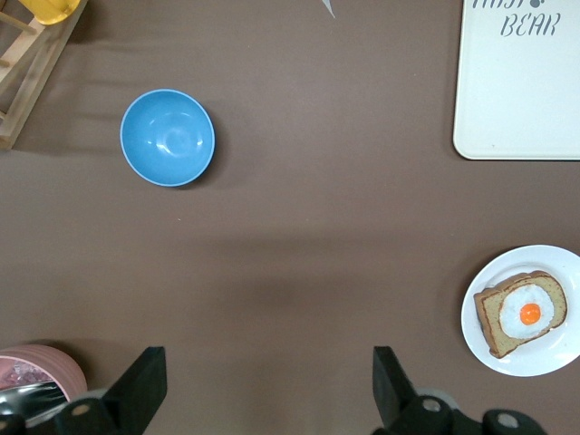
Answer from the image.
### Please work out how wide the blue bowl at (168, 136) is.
roughly 0.131 m

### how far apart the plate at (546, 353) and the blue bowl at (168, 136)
roughly 0.704 m

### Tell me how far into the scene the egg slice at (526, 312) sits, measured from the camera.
roughly 0.552 m

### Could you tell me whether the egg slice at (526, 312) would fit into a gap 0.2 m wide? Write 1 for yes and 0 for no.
1

